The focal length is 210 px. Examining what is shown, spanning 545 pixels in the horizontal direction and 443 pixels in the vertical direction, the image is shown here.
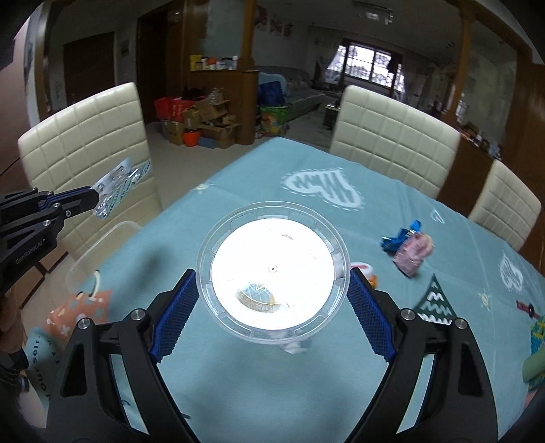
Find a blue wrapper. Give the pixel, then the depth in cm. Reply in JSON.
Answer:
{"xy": [401, 236], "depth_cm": 27.9}

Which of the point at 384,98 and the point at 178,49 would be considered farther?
the point at 178,49

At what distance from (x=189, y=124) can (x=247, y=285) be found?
2.419 metres

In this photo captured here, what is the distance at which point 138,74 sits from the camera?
2219 millimetres

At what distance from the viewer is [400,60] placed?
3.330 m

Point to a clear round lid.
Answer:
(272, 274)

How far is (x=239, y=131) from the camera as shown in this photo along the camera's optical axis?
220.0cm

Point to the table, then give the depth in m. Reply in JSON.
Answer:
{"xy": [255, 381], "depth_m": 0.159}

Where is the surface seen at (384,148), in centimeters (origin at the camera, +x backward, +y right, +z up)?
(-54.9, 34.2, 21.6)

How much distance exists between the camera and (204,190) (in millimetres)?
367

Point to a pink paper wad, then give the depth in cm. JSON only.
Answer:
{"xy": [413, 252], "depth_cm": 25.1}

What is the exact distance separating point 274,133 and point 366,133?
213.9 cm

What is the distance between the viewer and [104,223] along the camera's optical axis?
1.624ft

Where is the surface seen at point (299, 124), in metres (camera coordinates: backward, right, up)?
(-3.047, 0.425, 1.476)

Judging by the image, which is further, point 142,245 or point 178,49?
point 178,49

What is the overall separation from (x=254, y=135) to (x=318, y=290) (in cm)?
243.5

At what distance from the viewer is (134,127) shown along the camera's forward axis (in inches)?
18.32

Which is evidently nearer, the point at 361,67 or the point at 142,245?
the point at 142,245

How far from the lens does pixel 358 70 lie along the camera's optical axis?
414.0 cm

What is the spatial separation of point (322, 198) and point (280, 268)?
285 mm

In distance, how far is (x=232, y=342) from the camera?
0.618ft
